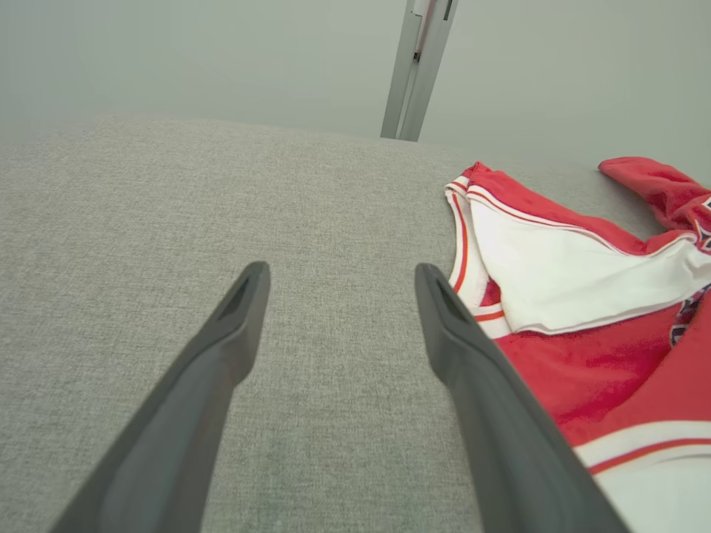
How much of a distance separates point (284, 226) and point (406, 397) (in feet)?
0.45

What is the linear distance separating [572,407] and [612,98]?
783 millimetres

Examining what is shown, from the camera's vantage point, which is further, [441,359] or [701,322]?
[701,322]

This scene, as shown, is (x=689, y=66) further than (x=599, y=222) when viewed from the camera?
Yes

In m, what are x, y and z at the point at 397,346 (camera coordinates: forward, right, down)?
(0.194, 0.022, 0.042)

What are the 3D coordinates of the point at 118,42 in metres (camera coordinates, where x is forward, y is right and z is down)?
(0.577, -0.413, -0.392)

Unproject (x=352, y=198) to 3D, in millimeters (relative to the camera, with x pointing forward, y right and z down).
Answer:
(290, -2, -55)

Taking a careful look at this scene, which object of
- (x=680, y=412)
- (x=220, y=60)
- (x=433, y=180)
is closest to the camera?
(x=680, y=412)

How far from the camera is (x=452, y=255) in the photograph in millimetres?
254

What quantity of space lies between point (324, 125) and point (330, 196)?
19.11 inches

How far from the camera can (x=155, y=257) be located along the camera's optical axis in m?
0.21

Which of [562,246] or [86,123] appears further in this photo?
[86,123]

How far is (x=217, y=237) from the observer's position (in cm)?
23.0

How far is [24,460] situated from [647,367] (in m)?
0.29

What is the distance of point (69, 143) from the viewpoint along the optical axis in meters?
0.30

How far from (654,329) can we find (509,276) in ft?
0.26

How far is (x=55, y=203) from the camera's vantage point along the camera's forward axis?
233 mm

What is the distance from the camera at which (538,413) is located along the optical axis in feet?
0.21

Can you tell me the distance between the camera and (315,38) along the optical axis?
0.61 meters

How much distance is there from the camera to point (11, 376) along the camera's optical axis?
0.15 m

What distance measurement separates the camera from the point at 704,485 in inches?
5.87

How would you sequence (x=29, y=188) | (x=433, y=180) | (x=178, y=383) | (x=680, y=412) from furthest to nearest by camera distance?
(x=433, y=180) > (x=29, y=188) > (x=680, y=412) > (x=178, y=383)

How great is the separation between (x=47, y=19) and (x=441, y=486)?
85.0 cm
